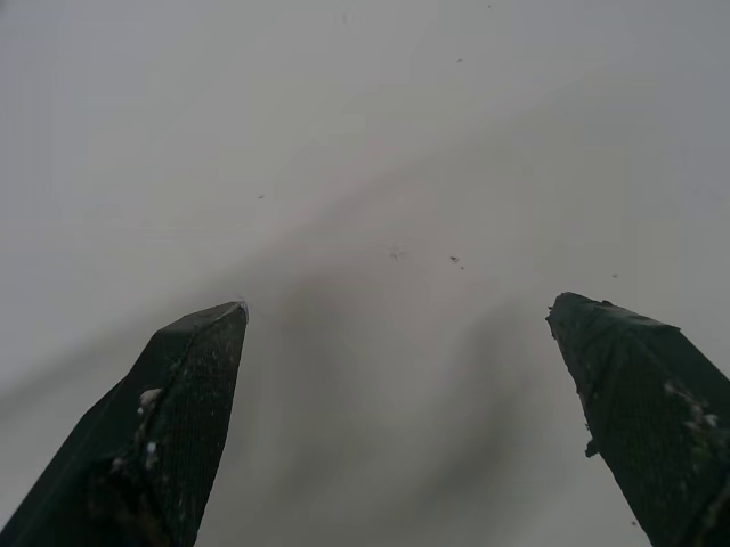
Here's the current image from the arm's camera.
Give the depth of point [329, 357] relative to the camera. Give it in centimetres.

13.7 cm.

Give the depth of point [472, 251] relative to the camera. Give it in centimetres.

14.9 cm.

Give the depth of point [461, 503] relative to the camera. Give it in centimetres.

12.4 cm.

Give the depth of point [143, 396] relative to the camera. Give it in centimetres.

6.4 cm.

Give the depth of point [128, 386] relative to the camera. Give it in centimetres.

6.5 cm.

